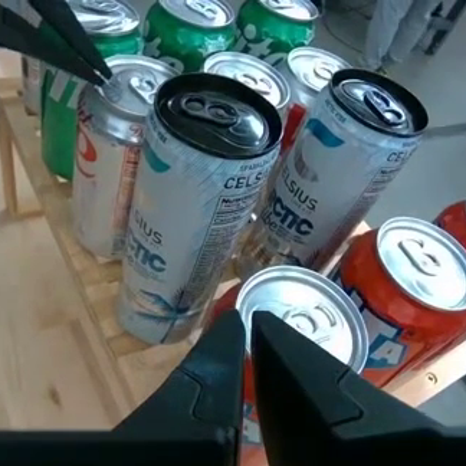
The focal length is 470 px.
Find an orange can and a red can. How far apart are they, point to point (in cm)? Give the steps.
Orange can: pixel (289, 292), depth ≈ 18.5 cm
Red can: pixel (404, 272), depth ≈ 21.1 cm
Difference in the image plane ≈ 5.7 cm
Depth difference = 21.1 - 18.5 = 2.6 cm
Distance = √(difference in the image plane² + depth difference²) = √(5.7² + 2.6²) = 6.3 cm
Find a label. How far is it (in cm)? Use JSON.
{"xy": [107, 158], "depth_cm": 24.9}
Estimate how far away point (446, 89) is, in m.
2.90
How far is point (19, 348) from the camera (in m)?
0.43
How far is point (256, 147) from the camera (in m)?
0.18
